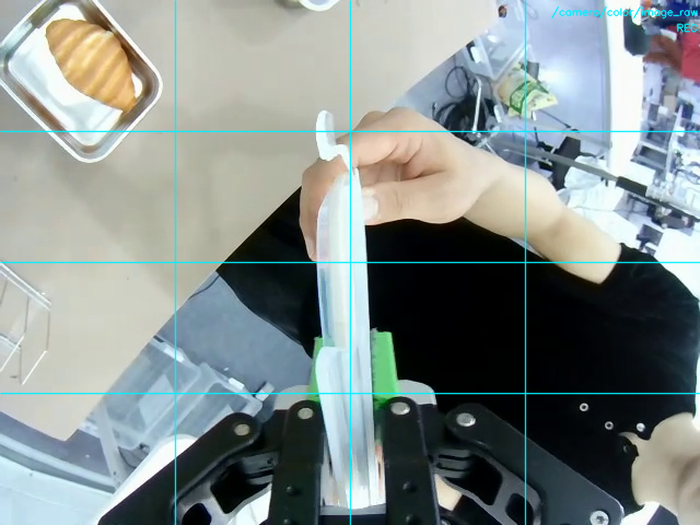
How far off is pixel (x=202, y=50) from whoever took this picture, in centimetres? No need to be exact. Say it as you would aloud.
Forty-two centimetres
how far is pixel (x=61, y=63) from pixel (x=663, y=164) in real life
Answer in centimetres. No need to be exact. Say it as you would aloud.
Four hundred centimetres
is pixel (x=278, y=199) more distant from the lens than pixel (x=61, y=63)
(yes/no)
Yes
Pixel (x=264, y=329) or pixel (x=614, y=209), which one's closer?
Pixel (x=264, y=329)
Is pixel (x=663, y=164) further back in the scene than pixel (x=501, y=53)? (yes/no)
Yes
